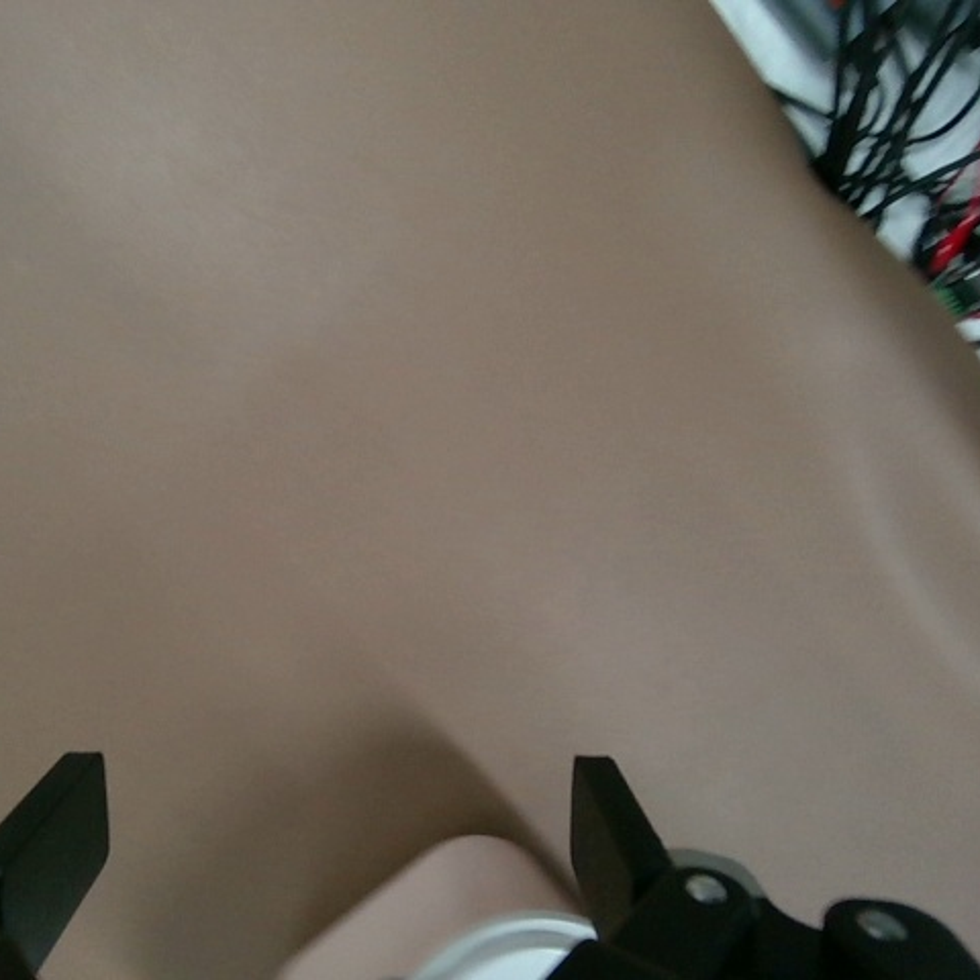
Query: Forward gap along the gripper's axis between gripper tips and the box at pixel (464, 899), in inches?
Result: Around 9.0 in to go.
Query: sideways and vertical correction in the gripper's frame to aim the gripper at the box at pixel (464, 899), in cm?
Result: Shift 4.9 cm right and 16.5 cm down.
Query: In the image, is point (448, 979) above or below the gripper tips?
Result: In the image, point (448, 979) is below the gripper tips.
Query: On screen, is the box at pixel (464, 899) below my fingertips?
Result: Yes.
